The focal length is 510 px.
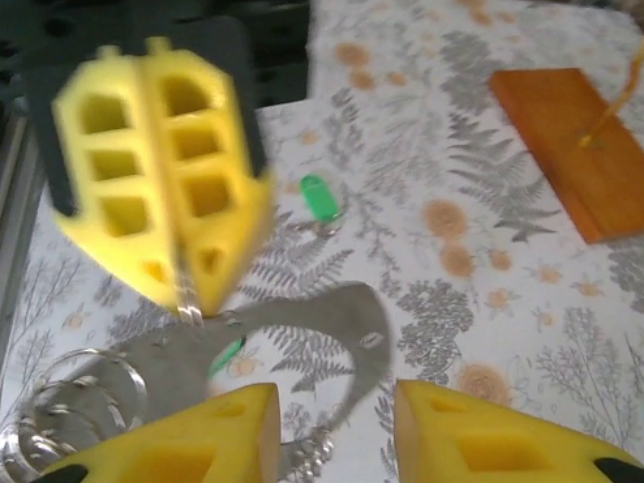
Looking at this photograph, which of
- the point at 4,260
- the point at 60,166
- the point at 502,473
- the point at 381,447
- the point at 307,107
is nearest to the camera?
the point at 502,473

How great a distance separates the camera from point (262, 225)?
0.125 m

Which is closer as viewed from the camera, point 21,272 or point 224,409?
point 224,409

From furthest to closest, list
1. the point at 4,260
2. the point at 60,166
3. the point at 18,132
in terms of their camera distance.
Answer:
the point at 18,132 > the point at 4,260 > the point at 60,166

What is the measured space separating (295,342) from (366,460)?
0.287 feet

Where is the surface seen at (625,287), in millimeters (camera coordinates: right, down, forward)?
(261, 40, 434)

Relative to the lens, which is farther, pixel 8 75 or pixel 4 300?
pixel 4 300

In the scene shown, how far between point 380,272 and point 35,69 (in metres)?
0.310

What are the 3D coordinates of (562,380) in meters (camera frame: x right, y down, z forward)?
(0.178, 0.102, 0.377)

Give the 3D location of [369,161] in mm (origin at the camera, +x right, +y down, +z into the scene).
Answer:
(43, -73, 457)

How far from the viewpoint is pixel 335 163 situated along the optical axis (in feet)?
1.469

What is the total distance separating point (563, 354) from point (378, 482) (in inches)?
6.95

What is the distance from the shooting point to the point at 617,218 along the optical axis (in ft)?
1.477

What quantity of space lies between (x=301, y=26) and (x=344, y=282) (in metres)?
0.256

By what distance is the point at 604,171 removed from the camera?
48.0 cm

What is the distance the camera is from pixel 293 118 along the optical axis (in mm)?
468

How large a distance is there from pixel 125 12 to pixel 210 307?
73 millimetres

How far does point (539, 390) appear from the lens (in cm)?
36.9

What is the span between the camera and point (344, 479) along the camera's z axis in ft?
1.038

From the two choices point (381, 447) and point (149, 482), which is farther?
point (381, 447)

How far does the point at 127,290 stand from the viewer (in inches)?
13.92

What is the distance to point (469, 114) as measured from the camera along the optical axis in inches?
20.33
